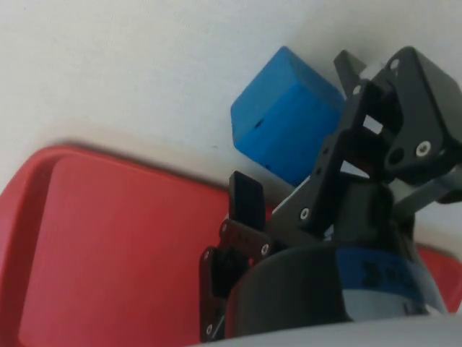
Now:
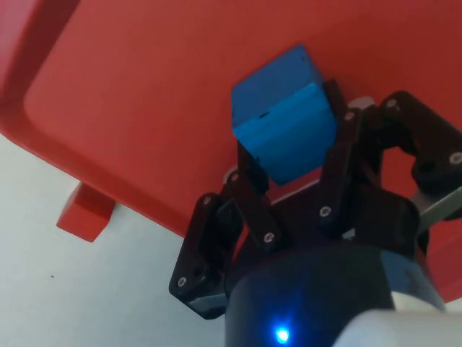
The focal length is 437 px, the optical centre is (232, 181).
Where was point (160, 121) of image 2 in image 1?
[110, 326]
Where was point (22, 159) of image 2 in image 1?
out of view
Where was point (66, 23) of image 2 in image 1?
[24, 297]
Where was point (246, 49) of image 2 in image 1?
[144, 277]
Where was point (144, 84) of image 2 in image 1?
[89, 311]
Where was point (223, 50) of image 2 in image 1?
[130, 282]
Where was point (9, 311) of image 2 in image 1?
out of view
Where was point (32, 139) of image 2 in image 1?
out of view
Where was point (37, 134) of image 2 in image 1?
out of view
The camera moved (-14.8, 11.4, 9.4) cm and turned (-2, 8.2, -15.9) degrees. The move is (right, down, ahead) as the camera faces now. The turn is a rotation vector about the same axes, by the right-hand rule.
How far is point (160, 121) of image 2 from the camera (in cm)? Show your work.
Same point in image 1: (110, 326)
Lens distortion: small
Corrected for the turn = (110, 326) rotated by (2, -8.2, 15.9) degrees = (6, 268)
Shift in x = 6 - 160 = -154 px
Pixels from centre = 6 - 232 = -226 px
Depth = (focal length * move right - pixels from centre * move ahead) / shift = (437 * (-14.8) - (-226) * 9.4) / (-154) = (-6467.6 - (-2124.4)) / (-154) = -4343.2 / (-154) = 28.2 cm
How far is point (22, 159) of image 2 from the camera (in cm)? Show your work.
Same point in image 1: out of view, so can't triangulate
Depth by eye ~ 31.2 cm
